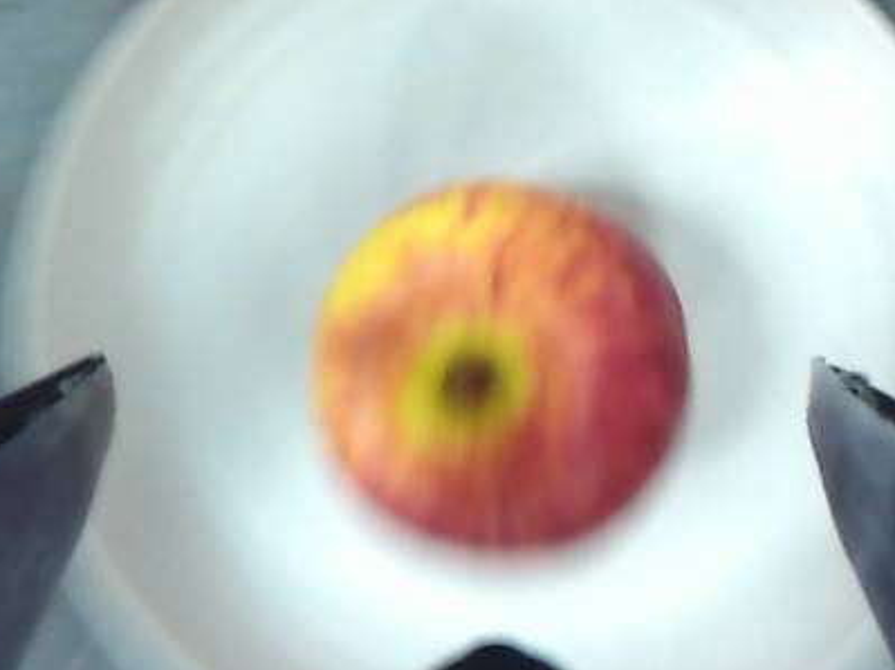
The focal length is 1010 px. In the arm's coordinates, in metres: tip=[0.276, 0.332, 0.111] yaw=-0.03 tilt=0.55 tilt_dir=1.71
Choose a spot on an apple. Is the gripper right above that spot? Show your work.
Apple: pixel (501, 361)
Going straight down, the gripper lands at: (501, 380)
Error right in the picture ≈ 0.000 m
Error up in the picture ≈ 0.003 m
Picture right, in the arm's axes = (cos(yaw), sin(yaw)) = (cos(-0.03), sin(-0.03)) = (1.000, -0.030)
Picture up, in the arm's axes = (-sin(yaw), cos(yaw)) = (0.030, 1.000)
Move = error right × picture right + error up × picture up = 0.000 × (1.000, -0.030) + 0.003 × (0.030, 1.000) = (0.000, 0.003) m
Goal = tip + move = (0.276, 0.332) + (0.000, 0.003) = (0.276, 0.335) m
Distance to move = √(0.000² + 0.003²) = 0.003 m
Lined up (within 0.02 m)? 0.003 < 0.02, so yes
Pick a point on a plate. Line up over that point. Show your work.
Plate: pixel (714, 59)
Going straight down, the gripper lands at: (501, 380)
Error right in the picture ≈ 0.043 m
Error up in the picture ≈ 0.069 m
Picture right, in the arm's axes = (cos(yaw), sin(yaw)) = (cos(-0.03), sin(-0.03)) = (1.000, -0.030)
Picture up, in the arm's axes = (-sin(yaw), cos(yaw)) = (0.030, 1.000)
Move = error right × picture right + error up × picture up = 0.043 × (1.000, -0.030) + 0.069 × (0.030, 1.000) = (0.045, 0.068) m
Goal = tip + move = (0.276, 0.332) + (0.045, 0.068) = (0.321, 0.400) m
Distance to move = √(0.045² + 0.068²) = 0.082 m
Already lined up (within 0.02 m)? 0.082 ≥ 0.02, so no
